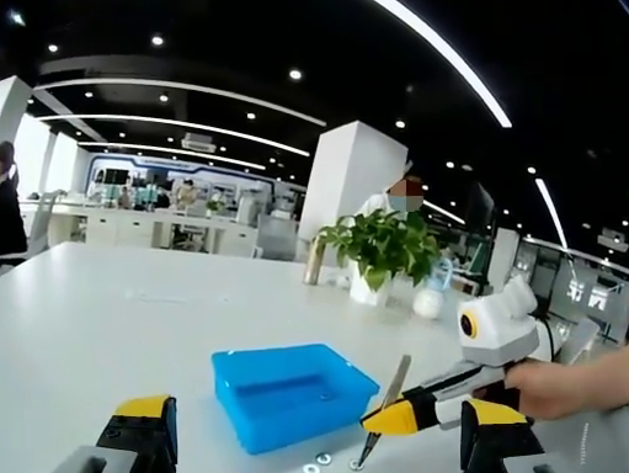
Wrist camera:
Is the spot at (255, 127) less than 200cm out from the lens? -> nope
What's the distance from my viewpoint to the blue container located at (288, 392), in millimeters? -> 288mm
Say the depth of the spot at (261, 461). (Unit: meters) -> 0.170m
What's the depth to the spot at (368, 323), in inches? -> 24.7in
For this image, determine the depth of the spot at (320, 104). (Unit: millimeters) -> 3132mm
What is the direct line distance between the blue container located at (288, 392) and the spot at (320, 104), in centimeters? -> 345.7cm
